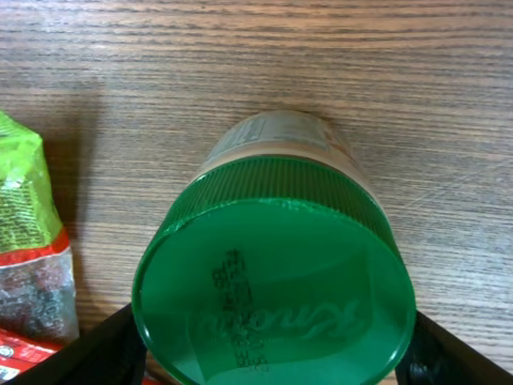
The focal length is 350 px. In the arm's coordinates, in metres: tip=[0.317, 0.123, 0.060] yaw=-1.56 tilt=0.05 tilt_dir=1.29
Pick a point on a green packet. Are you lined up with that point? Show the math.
Green packet: pixel (1, 252)
Spot straight below the gripper: (269, 319)
Offset right in the image ≈ -0.122 m
Offset up in the image ≈ -0.016 m, ignoring height (the point only appears above the landing spot because of the viewpoint)
Image right, in the arm's axes = (cos(yaw), sin(yaw)) = (cos(-1.56), sin(-1.56)) = (0.011, -1.000)
Image up, in the arm's axes = (-sin(yaw), cos(yaw)) = (1.000, 0.011)
Move = offset right × image right + offset up × image up = -0.122 × (0.011, -1.000) + (-0.016) × (1.000, 0.011) = (-0.017, 0.122) m
Goal = tip + move = (0.317, 0.123) + (-0.017, 0.122) = (0.300, 0.245) m
Distance to move = √((-0.017)² + 0.122²) = 0.123 m
Lined up (within 0.02 m)? 0.123 ≥ 0.02, so no
